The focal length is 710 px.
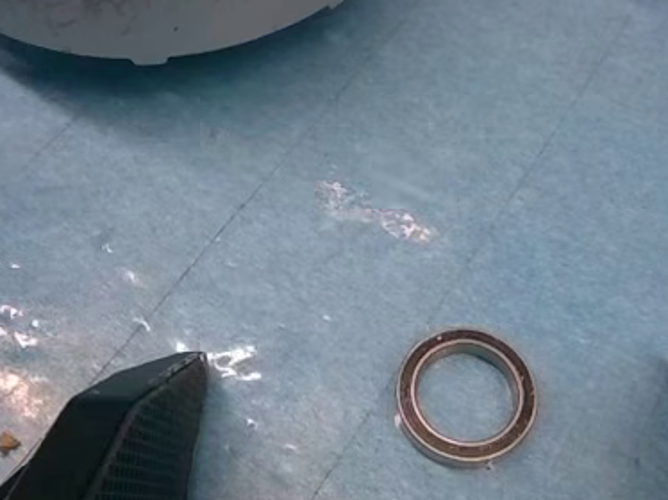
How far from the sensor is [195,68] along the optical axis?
140mm

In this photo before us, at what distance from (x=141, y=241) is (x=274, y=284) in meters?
0.02

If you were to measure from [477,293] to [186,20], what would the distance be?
6.5 centimetres

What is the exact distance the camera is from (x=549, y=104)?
13.4 centimetres

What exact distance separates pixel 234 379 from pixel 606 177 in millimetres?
74

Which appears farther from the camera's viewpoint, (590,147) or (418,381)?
(590,147)

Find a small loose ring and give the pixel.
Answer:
(468, 395)

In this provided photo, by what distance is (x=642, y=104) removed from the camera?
136 millimetres

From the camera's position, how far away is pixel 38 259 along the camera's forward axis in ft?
0.38

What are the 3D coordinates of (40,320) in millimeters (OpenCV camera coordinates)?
(-46, 11, 111)

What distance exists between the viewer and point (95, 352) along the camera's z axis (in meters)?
0.11

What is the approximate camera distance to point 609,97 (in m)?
0.14

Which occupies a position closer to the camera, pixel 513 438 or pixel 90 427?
pixel 90 427

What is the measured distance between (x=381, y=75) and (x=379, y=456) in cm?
7.4

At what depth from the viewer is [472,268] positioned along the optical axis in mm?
115

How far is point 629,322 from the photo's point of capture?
110mm

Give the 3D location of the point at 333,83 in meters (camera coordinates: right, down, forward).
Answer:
(0.000, -0.032, 0.138)

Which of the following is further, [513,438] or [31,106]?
[31,106]
